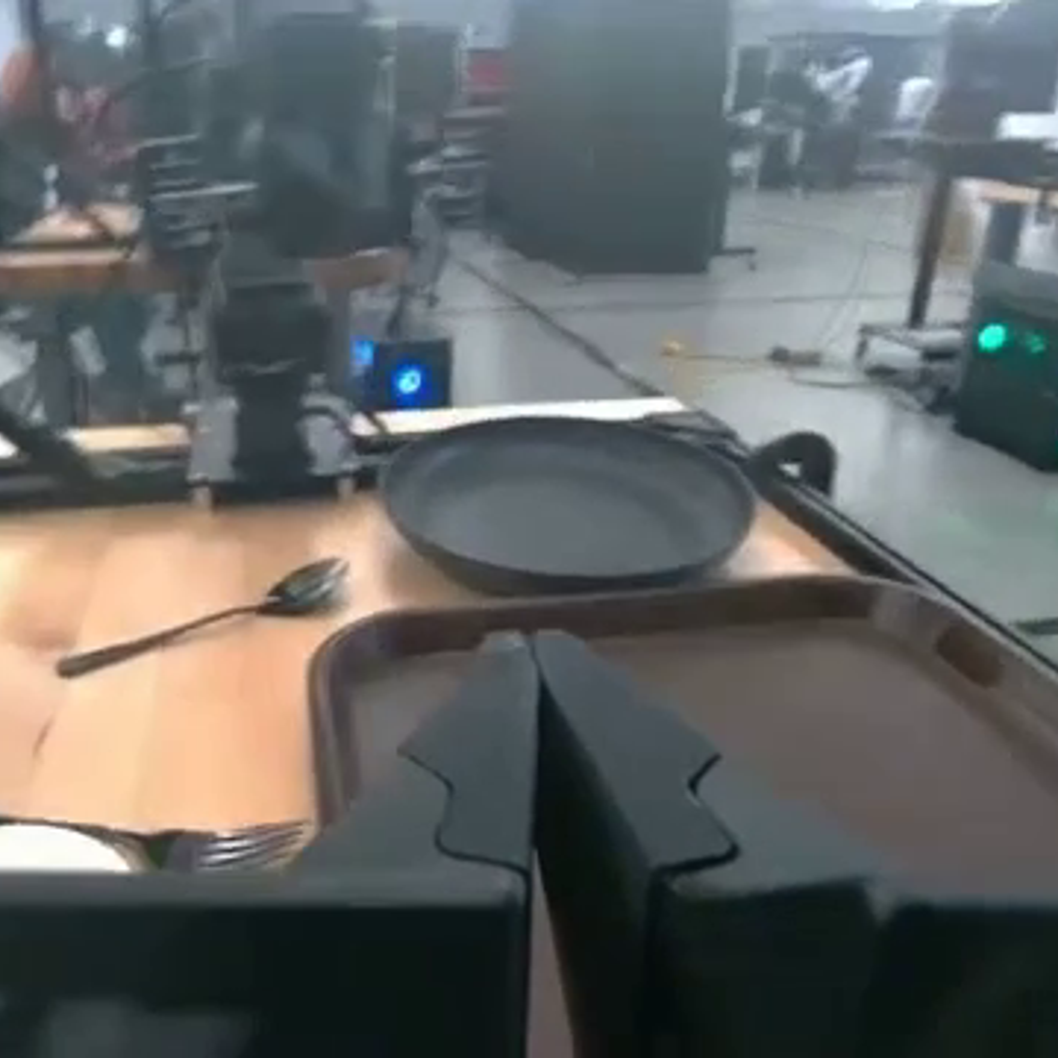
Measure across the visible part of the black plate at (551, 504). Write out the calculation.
Real size ≈ 24.3 cm
Opposite edges: (386, 505), (753, 505)
Size in pixels = 753 − 386 = 367 px
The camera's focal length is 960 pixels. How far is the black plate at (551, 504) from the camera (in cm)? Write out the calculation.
Distance = focal length × real size / size in pixels = 960 × 24.3 / 367 = 63.6 cm
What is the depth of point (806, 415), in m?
3.937
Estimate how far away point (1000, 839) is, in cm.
38.1
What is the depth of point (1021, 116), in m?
4.077
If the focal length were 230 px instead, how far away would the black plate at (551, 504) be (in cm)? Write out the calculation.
Distance = focal length × real size / size in pixels = 230 × 24.3 / 367 = 15.2 cm
